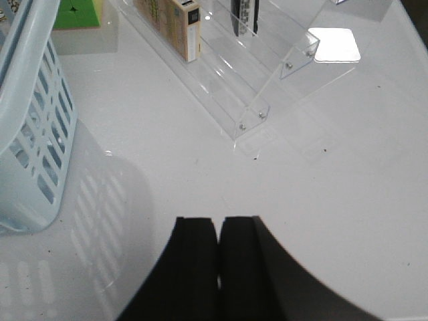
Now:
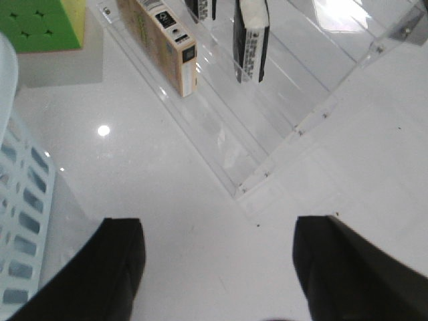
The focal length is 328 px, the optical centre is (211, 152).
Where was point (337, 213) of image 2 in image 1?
[325, 150]
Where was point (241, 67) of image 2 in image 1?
[238, 18]
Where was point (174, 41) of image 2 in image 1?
[181, 4]
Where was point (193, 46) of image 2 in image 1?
[197, 9]
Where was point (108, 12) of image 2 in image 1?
out of view
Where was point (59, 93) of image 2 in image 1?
[80, 60]
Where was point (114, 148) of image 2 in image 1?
[128, 101]
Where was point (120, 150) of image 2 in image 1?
[133, 103]
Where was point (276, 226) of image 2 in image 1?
[271, 160]
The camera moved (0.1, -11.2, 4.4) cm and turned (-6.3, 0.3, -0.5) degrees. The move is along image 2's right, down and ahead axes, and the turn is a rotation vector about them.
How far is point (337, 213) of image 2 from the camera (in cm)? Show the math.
Same point in image 1: (325, 150)
Lens distortion: small
With the camera's turn undone = (325, 150) rotated by (6.3, -0.3, 0.5) degrees = (324, 115)
Disparity in y = 115 − 213 = -98 px
Pixels from centre = 115 − 152 = -37 px
Depth = (focal length × move down − pixels from centre × move ahead) / disparity = (328 × (-11.2) − (-37) × 4.4) / (-98) = (-3673.6 − (-162.8)) / (-98) = -3510.8 / (-98) = 35.8 cm
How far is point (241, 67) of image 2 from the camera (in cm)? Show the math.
Same point in image 1: (238, 18)
Lens distortion: small
With the camera's turn undone = (238, 18) rotated by (6.3, -0.3, 0.5) degrees = (239, -26)
Disparity in y = -26 − 67 = -93 px
Pixels from centre = -26 − 152 = -178 px
Depth = (focal length × move down − pixels from centre × move ahead) / disparity = (328 × (-11.2) − (-178) × 4.4) / (-93) = (-3673.6 − (-783.2)) / (-93) = -2890.4 / (-93) = 31.1 cm
